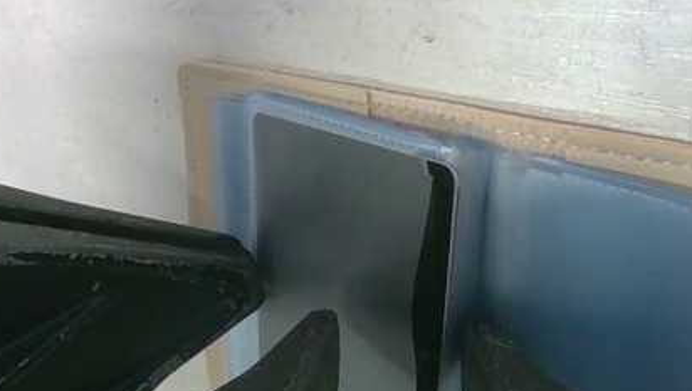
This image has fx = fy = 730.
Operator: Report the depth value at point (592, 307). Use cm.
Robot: 12.9
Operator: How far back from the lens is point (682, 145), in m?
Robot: 0.112
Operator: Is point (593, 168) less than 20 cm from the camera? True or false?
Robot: true
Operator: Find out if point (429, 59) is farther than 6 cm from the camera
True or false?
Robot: true
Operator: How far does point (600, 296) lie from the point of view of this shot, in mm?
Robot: 127
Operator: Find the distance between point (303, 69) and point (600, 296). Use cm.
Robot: 7.9
